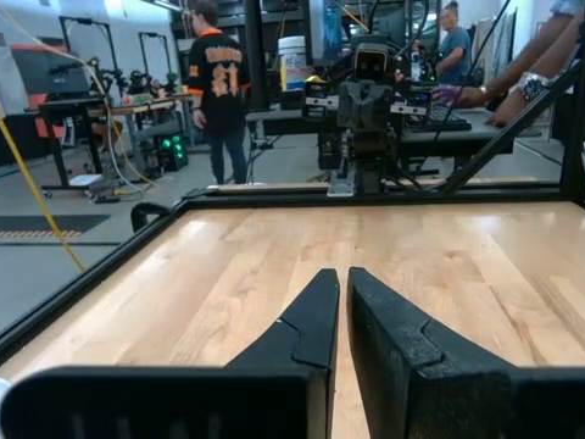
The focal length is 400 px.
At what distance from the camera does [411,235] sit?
1.950 feet

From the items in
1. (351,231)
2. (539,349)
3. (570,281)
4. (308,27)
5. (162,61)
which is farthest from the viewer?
(162,61)

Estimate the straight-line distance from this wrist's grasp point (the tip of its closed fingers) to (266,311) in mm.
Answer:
337

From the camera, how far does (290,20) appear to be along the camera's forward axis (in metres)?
1.295

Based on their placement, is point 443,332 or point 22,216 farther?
point 22,216

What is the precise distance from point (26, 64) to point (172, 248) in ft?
14.861

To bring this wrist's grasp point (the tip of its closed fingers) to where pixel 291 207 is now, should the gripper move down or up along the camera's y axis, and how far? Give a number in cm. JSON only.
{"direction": "up", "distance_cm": 4.2}

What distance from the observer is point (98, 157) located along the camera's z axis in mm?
4422

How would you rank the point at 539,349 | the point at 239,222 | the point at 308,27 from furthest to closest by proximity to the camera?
the point at 308,27 > the point at 239,222 > the point at 539,349

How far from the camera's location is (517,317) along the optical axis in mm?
381

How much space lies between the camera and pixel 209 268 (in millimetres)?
543

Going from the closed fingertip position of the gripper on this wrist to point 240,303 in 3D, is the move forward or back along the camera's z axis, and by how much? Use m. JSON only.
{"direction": "forward", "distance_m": 0.345}

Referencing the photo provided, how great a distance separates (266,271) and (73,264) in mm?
2660

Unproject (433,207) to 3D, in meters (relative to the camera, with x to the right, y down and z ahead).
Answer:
(0.253, -0.021, 0.697)

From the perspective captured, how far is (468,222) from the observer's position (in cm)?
62.3

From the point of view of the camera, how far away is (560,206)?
65.4cm

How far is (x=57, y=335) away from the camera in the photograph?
16.54 inches

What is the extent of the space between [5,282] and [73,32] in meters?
2.980

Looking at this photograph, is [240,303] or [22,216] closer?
[240,303]

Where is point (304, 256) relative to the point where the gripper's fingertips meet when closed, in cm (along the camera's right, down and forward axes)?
(0.2, 3.2, 44.7)

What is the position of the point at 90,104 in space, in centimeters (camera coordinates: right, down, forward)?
(-205.4, -117.4, 410.6)

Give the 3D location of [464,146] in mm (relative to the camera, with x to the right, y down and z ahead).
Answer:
(460, -193, 1033)

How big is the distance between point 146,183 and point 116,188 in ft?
1.046

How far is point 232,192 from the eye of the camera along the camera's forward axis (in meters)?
0.847

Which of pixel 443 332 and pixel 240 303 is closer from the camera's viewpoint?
pixel 443 332

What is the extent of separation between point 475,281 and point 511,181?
0.414 metres

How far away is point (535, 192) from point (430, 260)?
335 millimetres
